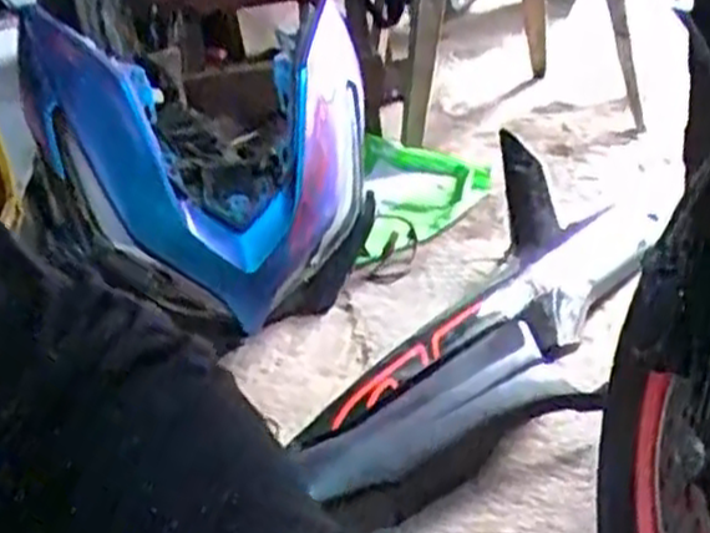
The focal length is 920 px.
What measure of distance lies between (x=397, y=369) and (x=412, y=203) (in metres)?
0.47

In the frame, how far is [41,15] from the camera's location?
111.6 cm

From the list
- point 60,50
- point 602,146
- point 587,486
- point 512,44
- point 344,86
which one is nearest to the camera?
point 587,486

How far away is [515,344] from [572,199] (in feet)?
2.62

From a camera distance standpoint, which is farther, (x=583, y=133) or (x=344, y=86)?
(x=583, y=133)

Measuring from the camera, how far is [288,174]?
1.19 meters

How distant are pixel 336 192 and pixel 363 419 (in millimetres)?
388

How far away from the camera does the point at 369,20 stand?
1542 millimetres

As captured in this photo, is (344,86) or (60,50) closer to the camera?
(60,50)

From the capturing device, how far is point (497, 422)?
0.96 metres

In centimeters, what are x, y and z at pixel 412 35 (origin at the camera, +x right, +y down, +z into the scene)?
(10.5, -41.7, 167.6)

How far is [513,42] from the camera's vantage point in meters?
2.12

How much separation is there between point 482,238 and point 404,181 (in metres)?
0.16

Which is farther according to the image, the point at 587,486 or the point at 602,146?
the point at 602,146

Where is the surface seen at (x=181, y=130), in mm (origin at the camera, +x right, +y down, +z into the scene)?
(-262, -206, 1400)

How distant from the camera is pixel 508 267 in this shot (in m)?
1.27

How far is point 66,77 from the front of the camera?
111.5 cm

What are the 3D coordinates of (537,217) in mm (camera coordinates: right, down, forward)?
(278, -75, 1406)

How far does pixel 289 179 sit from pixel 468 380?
1.274 feet

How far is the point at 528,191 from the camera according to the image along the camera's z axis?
1.39 m

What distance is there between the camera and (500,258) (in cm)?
130.7

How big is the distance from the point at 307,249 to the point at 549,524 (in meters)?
0.49

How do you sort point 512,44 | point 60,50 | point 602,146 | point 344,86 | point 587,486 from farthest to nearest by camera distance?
point 512,44 > point 602,146 > point 344,86 > point 60,50 > point 587,486
